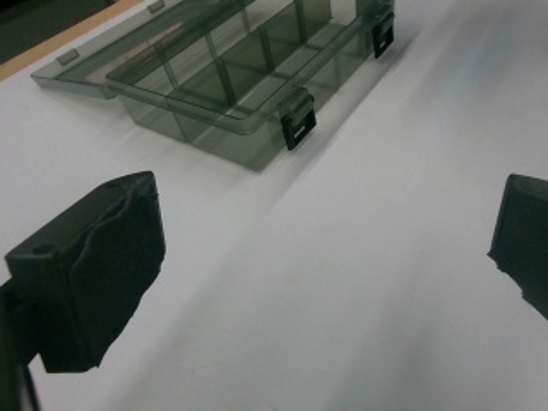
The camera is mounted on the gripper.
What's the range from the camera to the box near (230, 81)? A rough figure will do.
270 mm.
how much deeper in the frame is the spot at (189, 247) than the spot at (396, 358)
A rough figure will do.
59 mm.
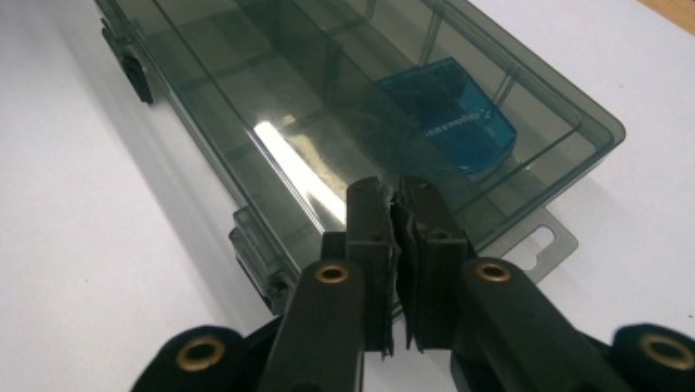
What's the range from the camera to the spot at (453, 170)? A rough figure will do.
156 mm.
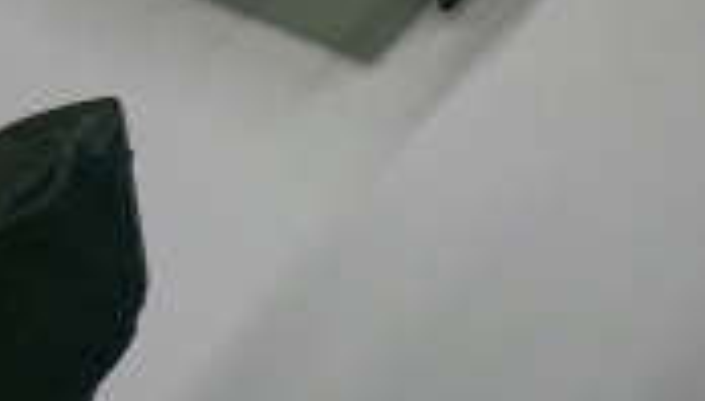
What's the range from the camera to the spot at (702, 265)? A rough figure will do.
169 mm.
